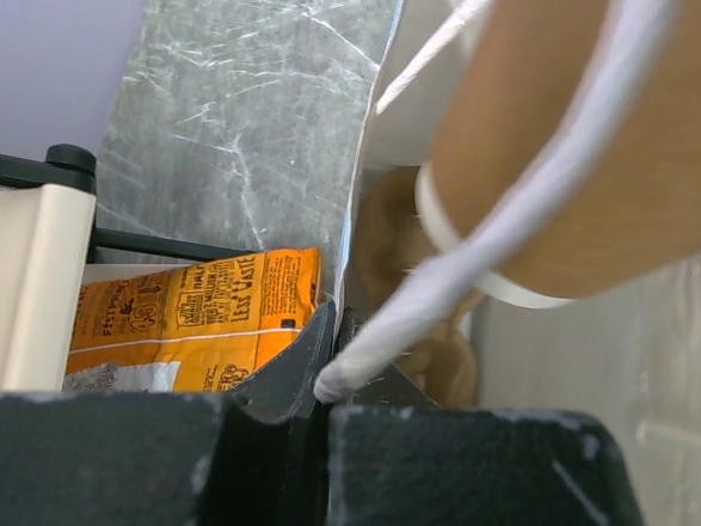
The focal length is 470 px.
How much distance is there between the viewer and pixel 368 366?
3.65 inches

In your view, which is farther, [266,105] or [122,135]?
[122,135]

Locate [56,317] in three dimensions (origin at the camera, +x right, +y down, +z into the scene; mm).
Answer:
(-157, 29, 252)

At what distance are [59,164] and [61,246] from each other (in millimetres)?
48

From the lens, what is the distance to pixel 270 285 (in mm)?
406

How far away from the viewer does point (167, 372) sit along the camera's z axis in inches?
15.66

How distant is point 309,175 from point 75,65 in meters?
0.32

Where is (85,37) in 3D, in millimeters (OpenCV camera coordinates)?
(-311, -264, 548)

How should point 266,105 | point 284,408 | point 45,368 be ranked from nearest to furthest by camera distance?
point 284,408, point 45,368, point 266,105

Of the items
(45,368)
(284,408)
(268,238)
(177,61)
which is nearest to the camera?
(284,408)

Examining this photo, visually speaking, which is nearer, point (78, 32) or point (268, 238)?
point (268, 238)

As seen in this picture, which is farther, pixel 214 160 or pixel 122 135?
pixel 122 135

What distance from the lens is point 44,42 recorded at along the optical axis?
0.51 meters

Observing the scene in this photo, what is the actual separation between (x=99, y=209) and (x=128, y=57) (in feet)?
0.67

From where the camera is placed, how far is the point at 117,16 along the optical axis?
581 mm

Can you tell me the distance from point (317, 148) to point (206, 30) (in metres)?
0.24

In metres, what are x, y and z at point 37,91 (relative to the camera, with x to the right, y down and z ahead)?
(-0.339, -0.186, 0.509)

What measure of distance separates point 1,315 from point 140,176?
33.3 centimetres

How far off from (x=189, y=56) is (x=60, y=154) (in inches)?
14.17

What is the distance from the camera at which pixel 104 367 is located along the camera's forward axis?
424 millimetres

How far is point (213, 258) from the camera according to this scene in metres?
0.44

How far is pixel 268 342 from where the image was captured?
38.3 centimetres

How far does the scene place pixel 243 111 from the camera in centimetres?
52.4
